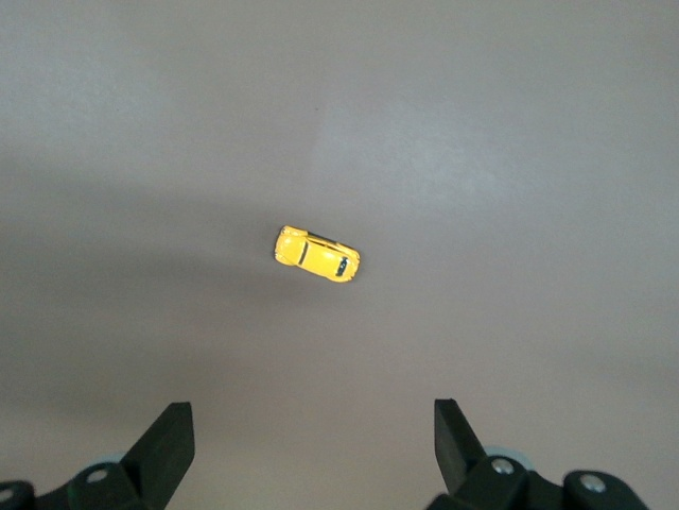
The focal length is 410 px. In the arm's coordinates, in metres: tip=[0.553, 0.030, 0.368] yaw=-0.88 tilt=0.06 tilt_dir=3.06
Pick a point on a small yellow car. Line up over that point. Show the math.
Small yellow car: at (324, 257)
Where the gripper would land: (342, 262)
Error right in the picture ≈ -0.021 m
Error up in the picture ≈ 0.007 m
Picture right, in the arm's axes = (cos(yaw), sin(yaw)) = (cos(-0.88), sin(-0.88)) = (0.637, -0.771)
Picture up, in the arm's axes = (-sin(yaw), cos(yaw)) = (0.771, 0.637)
Move = error right × picture right + error up × picture up = -0.021 × (0.637, -0.771) + 0.007 × (0.771, 0.637) = (-0.008, 0.021) m
New position = tip + move = (0.553, 0.030) + (-0.008, 0.021) = (0.545, 0.051) m
Distance to move = √((-0.008)² + 0.021²) = 0.022 m
Lined up to begin with (within 0.02 m)? 0.022 ≥ 0.02, so no
